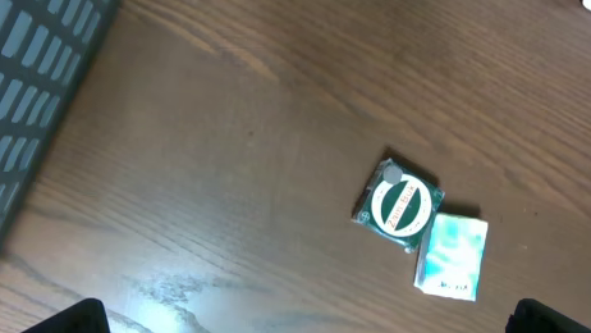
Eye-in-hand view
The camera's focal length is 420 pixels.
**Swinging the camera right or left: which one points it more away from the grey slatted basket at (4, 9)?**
Right.

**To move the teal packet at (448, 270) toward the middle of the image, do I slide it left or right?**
Left.

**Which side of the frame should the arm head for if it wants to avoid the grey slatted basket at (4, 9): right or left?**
Right.

